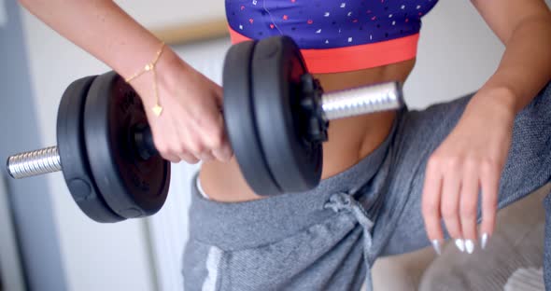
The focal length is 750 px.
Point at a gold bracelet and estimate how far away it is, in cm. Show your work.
Location: (152, 69)
Edge pixels: (156, 116), (161, 42)
Size in pixels = √((161 − 156)² + (116 − 42)²) = 74 px
Physical size ≈ 7.7 cm
Distance = focal length × physical size ÷ size in pixels = 750 × 7.7 ÷ 74 = 78.0 cm
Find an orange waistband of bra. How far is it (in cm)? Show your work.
Location: (353, 54)
Edge pixels: (233, 43), (416, 52)
Size in pixels = √((416 − 233)² + (52 − 43)²) = 183 px
Physical size ≈ 23.6 cm
Distance = focal length × physical size ÷ size in pixels = 750 × 23.6 ÷ 183 = 96.7 cm
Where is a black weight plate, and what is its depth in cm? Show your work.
Location: (284, 115)
Edge pixels: (269, 38), (297, 191)
Size in pixels = √((297 − 269)² + (191 − 38)²) = 156 px
Physical size ≈ 15.2 cm
Distance = focal length × physical size ÷ size in pixels = 750 × 15.2 ÷ 156 = 73.1 cm
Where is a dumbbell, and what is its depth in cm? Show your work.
Location: (250, 123)
Edge pixels: (9, 171), (399, 92)
Size in pixels = √((399 − 9)² + (171 − 92)²) = 398 px
Physical size ≈ 41.2 cm
Distance = focal length × physical size ÷ size in pixels = 750 × 41.2 ÷ 398 = 77.6 cm
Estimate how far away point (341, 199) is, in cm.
100.3
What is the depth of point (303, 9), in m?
0.908
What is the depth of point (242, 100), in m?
0.714
